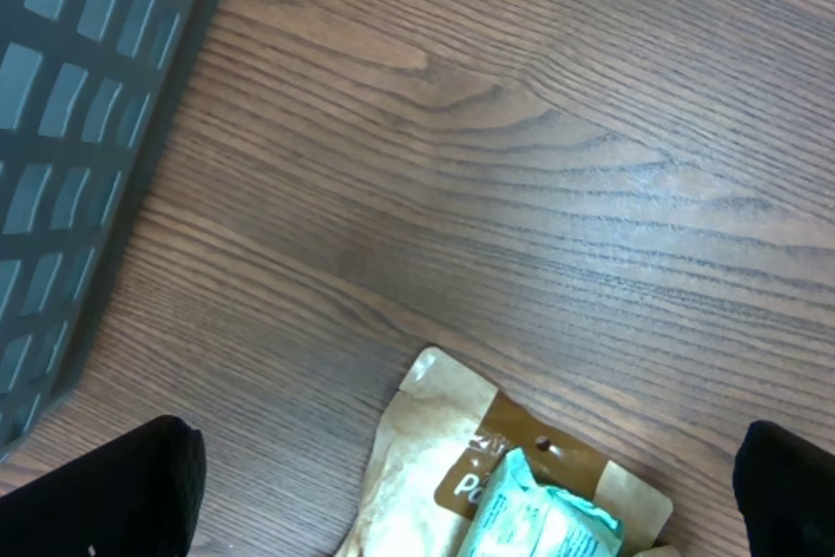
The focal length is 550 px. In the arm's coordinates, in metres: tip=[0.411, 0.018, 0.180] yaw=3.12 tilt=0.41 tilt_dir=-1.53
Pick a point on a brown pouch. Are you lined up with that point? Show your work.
Brown pouch: at (455, 424)
Where the gripper would land: (465, 307)
Error right in the picture ≈ -0.004 m
Error up in the picture ≈ -0.055 m
Picture right, in the arm's axes = (cos(yaw), sin(yaw)) = (cos(3.12), sin(3.12)) = (-1.000, 0.022)
Picture up, in the arm's axes = (-sin(yaw), cos(yaw)) = (-0.022, -1.000)
Move = error right × picture right + error up × picture up = -0.004 × (-1.000, 0.022) + (-0.055) × (-0.022, -1.000) = (0.005, 0.055) m
Goal = tip + move = (0.411, 0.018) + (0.005, 0.055) = (0.416, 0.073) m
Distance to move = √(0.005² + 0.055²) = 0.055 m
Lined up (within 0.02 m)? 0.055 ≥ 0.02, so no
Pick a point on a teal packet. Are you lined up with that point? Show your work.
Teal packet: at (537, 522)
Where the gripper would land: (465, 307)
Error right in the picture ≈ 0.034 m
Error up in the picture ≈ -0.095 m
Picture right, in the arm's axes = (cos(yaw), sin(yaw)) = (cos(3.12), sin(3.12)) = (-1.000, 0.022)
Picture up, in the arm's axes = (-sin(yaw), cos(yaw)) = (-0.022, -1.000)
Move = error right × picture right + error up × picture up = 0.034 × (-1.000, 0.022) + (-0.095) × (-0.022, -1.000) = (-0.032, 0.096) m
Goal = tip + move = (0.411, 0.018) + (-0.032, 0.096) = (0.379, 0.114) m
Distance to move = √((-0.032)² + 0.096²) = 0.101 m
Lined up (within 0.02 m)? 0.101 ≥ 0.02, so no
